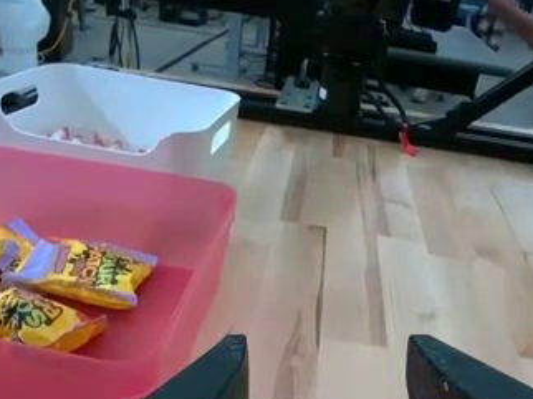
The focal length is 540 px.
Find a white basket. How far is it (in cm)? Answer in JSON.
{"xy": [168, 116], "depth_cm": 52.9}
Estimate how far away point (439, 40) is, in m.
1.116
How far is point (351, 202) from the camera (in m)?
0.524
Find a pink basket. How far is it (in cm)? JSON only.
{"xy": [42, 396], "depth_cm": 21.9}
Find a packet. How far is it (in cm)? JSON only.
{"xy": [95, 274], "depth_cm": 33.3}
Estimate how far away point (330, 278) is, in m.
0.400
